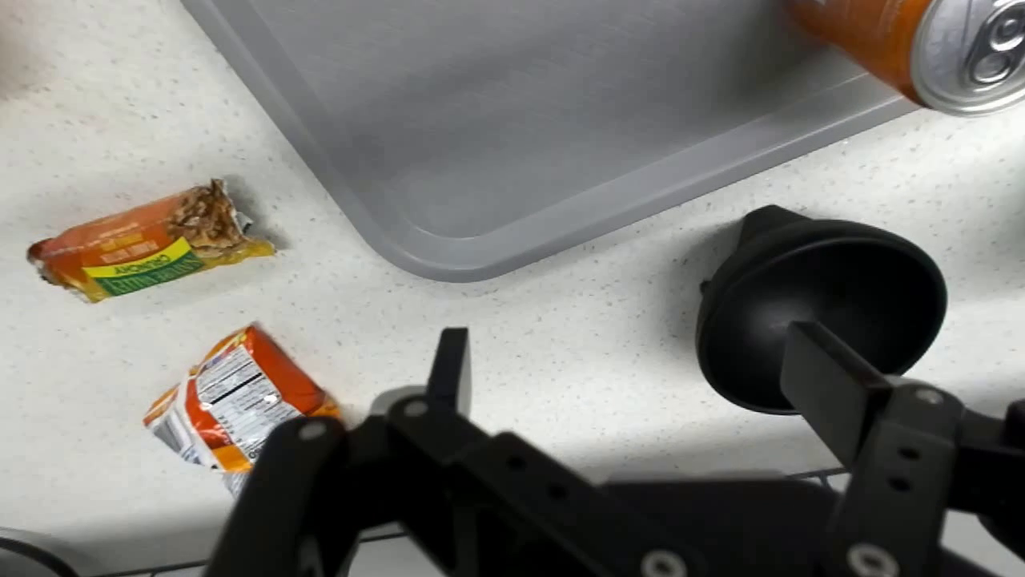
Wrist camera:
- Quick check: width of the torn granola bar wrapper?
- 4.3 cm
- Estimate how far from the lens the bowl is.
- 31.7 cm
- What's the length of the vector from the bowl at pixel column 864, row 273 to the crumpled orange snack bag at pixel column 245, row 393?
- 37.2 cm
